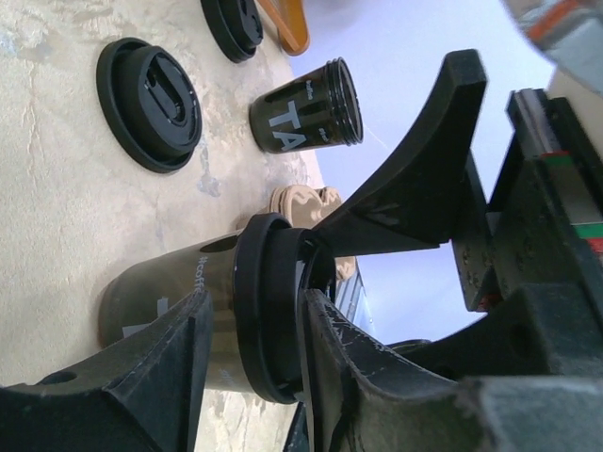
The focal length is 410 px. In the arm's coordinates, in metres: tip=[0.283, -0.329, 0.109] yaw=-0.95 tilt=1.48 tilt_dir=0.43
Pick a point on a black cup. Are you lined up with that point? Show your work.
Black cup: pixel (302, 115)
Where the gripper would land if lowered straight down: (256, 298)
Gap right in the picture ≈ 0.147 m
Gap up in the picture ≈ 0.247 m
Picture right, in the arm's axes = (cos(yaw), sin(yaw)) = (cos(-0.95), sin(-0.95)) = (0.582, -0.813)
Picture up, in the arm's axes = (-sin(yaw), cos(yaw)) = (0.813, 0.582)
Move = gap right × picture right + gap up × picture up = 0.147 × (0.582, -0.813) + 0.247 × (0.813, 0.582) = (0.286, 0.024) m
New position = tip + move = (0.283, -0.329) + (0.286, 0.024) = (0.569, -0.305) m
Length of the move = √(0.286² + 0.024²) = 0.287 m
Lined up (within 0.02 m)? 0.287 ≥ 0.02, so no
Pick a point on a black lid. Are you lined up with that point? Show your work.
Black lid: pixel (145, 87)
Where the gripper would land if lowered straight down: (256, 298)
Gap right in the picture ≈ -0.008 m
Gap up in the picture ≈ 0.143 m
Picture right, in the arm's axes = (cos(yaw), sin(yaw)) = (cos(-0.95), sin(-0.95)) = (0.582, -0.813)
Picture up, in the arm's axes = (-sin(yaw), cos(yaw)) = (0.813, 0.582)
Move = gap right × picture right + gap up × picture up = -0.008 × (0.582, -0.813) + 0.143 × (0.813, 0.582) = (0.112, 0.090) m
New position = tip + move = (0.283, -0.329) + (0.112, 0.090) = (0.395, -0.239) m
Length of the move = √(0.112² + 0.090²) = 0.144 m
Lined up (within 0.02 m)? 0.144 ≥ 0.02, so no
